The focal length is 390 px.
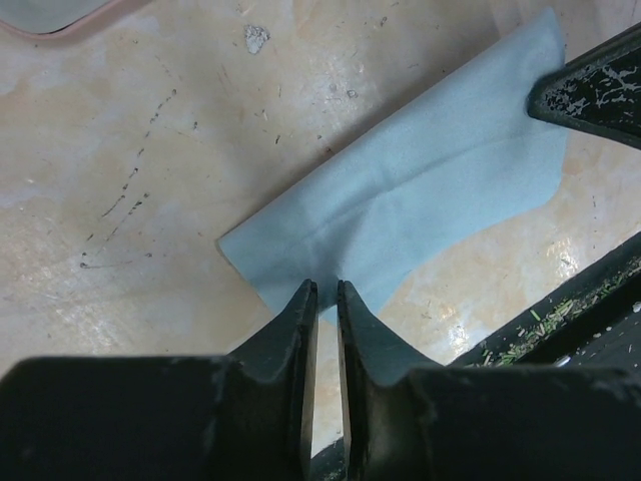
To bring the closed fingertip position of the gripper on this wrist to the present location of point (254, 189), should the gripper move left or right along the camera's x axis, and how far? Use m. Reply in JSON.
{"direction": "left", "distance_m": 0.027}

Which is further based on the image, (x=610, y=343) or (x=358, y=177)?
(x=610, y=343)

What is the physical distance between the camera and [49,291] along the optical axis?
13.2 centimetres

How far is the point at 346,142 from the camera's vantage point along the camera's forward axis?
0.492ft

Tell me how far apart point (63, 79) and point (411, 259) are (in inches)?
5.48

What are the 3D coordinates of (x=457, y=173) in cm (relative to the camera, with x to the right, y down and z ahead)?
(5.2, -2.7, 15.5)

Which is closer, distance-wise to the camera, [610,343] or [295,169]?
[295,169]

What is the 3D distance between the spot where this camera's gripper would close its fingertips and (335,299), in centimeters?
1.1

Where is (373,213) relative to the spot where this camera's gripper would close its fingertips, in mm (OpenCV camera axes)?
(18, -30, 4)

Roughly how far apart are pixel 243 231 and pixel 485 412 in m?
0.123

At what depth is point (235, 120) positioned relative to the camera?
0.449 ft

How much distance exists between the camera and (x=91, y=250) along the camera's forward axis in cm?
13.3

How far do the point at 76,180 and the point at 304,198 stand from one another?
0.076 meters

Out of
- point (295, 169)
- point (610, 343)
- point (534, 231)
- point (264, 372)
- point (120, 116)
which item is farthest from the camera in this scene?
point (610, 343)

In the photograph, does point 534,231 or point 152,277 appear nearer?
point 152,277

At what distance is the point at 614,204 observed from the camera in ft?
0.648

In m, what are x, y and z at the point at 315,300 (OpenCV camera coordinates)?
(-0.003, 0.021, 0.141)

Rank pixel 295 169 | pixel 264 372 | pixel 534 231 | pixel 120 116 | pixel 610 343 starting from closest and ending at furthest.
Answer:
pixel 264 372 < pixel 120 116 < pixel 295 169 < pixel 534 231 < pixel 610 343

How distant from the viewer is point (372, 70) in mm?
146

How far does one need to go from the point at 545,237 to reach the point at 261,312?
140mm

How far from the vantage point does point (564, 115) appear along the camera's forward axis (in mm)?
133

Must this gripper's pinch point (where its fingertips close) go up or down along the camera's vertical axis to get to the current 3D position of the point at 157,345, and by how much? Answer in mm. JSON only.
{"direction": "down", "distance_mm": 20}

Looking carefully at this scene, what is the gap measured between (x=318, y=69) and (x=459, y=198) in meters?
0.075

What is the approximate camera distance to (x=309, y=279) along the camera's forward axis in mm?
149

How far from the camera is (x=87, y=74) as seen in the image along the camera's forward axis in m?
0.121

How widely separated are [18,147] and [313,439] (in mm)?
161

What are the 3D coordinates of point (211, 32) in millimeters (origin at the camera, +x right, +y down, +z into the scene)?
(-38, -69, 128)
